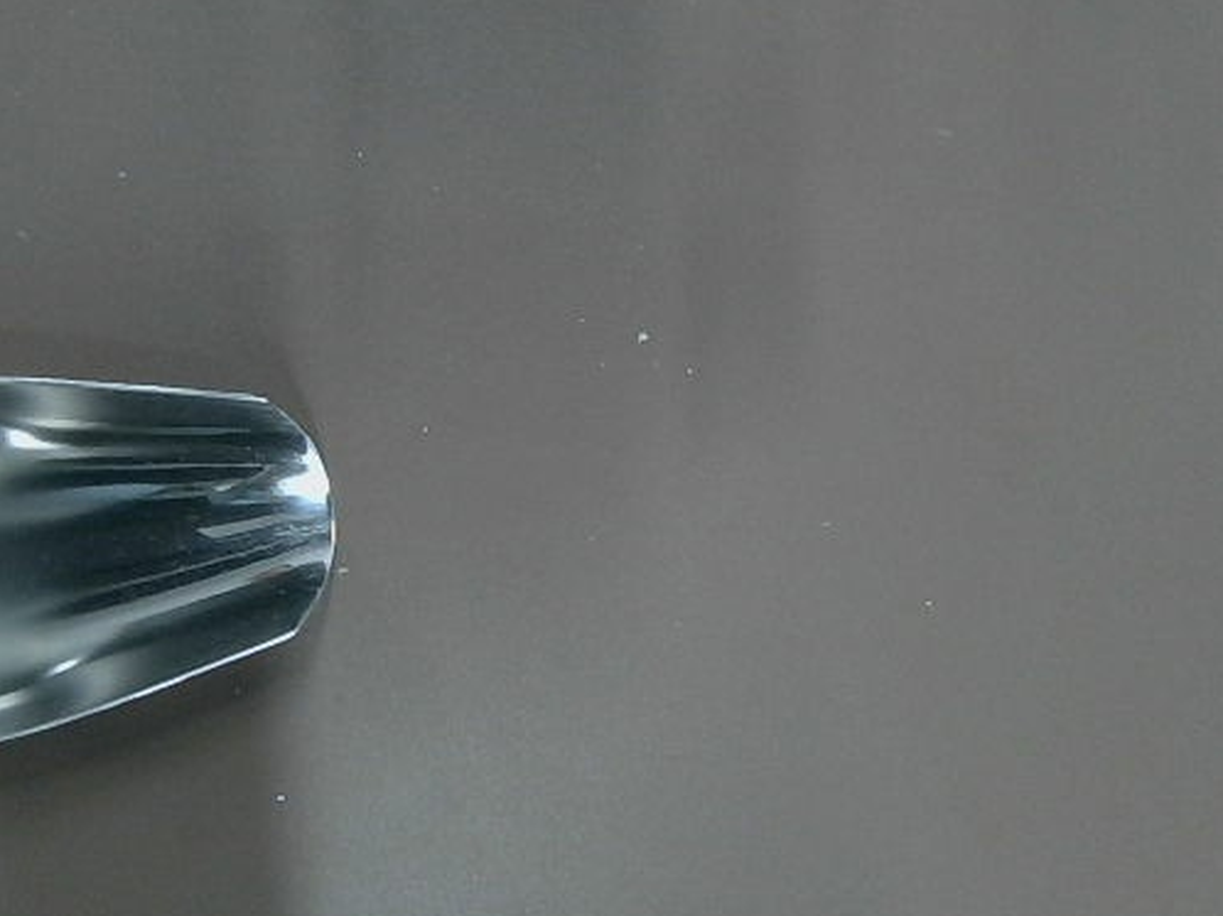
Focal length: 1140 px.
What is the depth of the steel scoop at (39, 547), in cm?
31.5
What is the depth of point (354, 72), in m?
0.335
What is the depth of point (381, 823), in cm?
34.7
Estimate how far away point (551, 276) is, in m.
0.340
